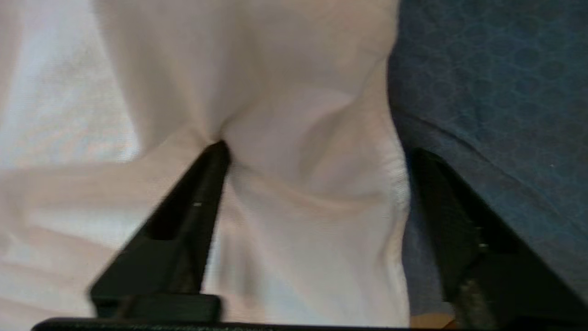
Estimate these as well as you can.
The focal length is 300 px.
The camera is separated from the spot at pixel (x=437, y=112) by 4.1 in.
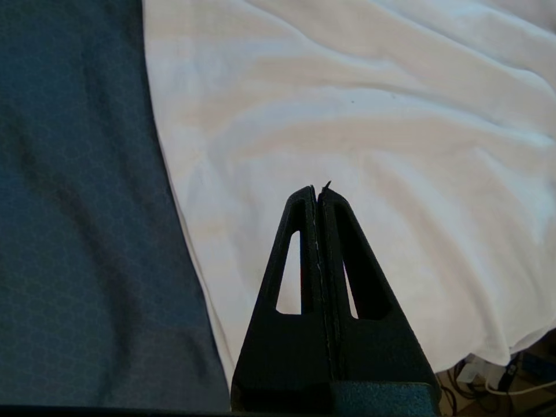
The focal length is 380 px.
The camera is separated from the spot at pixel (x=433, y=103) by 12.5 in.
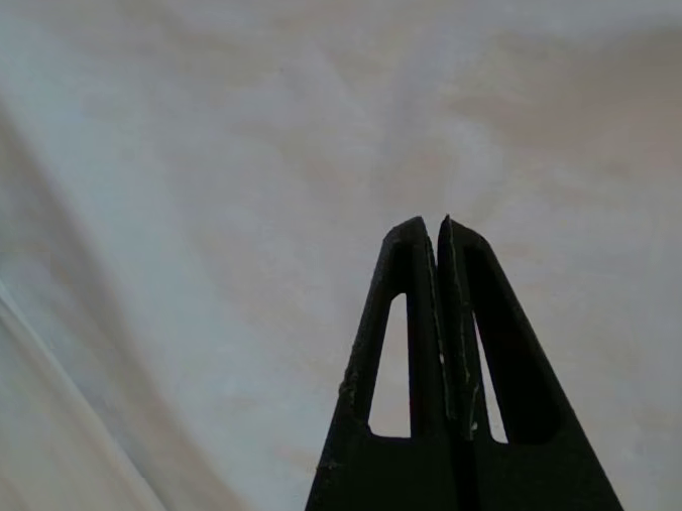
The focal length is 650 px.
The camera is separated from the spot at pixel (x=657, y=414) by 6.0 in.
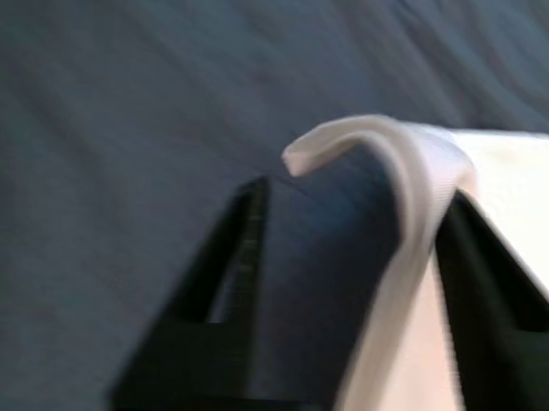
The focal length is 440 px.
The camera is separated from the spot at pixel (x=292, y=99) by 7.5 in.
